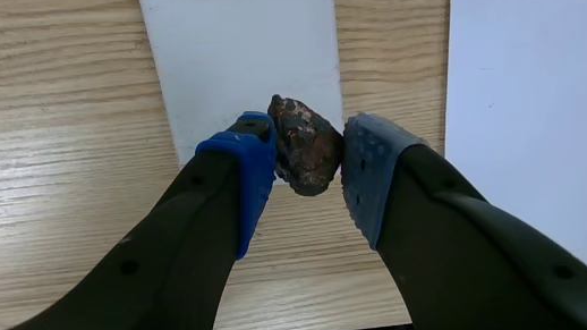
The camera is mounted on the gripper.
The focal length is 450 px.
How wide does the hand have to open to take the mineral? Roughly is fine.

2 cm.

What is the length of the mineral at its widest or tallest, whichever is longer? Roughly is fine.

3 cm.

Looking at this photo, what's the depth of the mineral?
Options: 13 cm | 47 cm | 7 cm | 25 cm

13 cm

